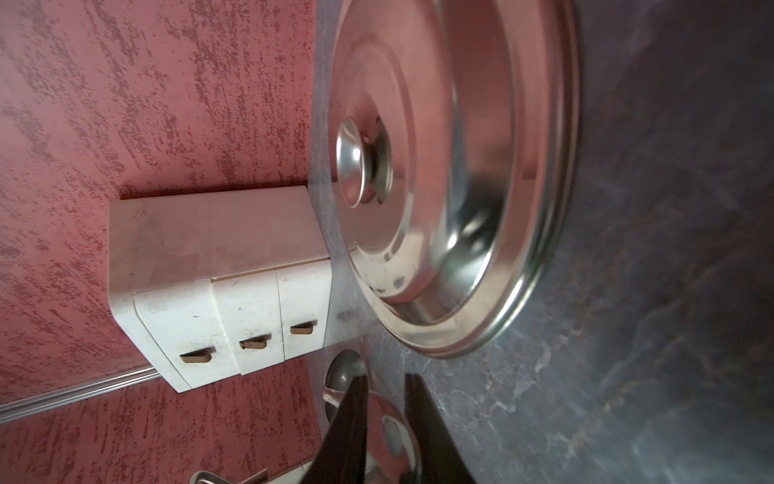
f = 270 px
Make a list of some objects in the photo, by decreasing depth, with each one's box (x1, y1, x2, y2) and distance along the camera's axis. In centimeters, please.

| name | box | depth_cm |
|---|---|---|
| white drawer box | [108, 187, 330, 391] | 33.3 |
| silver metal pot lid | [328, 0, 578, 357] | 12.4 |

